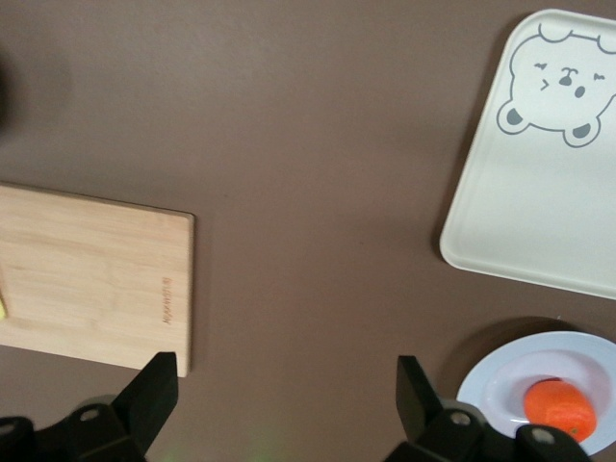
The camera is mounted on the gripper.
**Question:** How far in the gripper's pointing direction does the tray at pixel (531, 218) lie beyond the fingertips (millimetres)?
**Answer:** 255 millimeters.

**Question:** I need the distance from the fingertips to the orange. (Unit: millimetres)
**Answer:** 448 millimeters.

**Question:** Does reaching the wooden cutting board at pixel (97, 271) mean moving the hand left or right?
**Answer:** Left.

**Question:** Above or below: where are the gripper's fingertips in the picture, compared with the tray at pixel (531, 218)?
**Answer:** Below.

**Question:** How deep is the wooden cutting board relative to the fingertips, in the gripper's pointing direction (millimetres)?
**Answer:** 302 millimeters.

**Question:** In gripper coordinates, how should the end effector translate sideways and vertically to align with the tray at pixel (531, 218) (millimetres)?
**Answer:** Right: 256 millimeters, up: 58 millimeters.

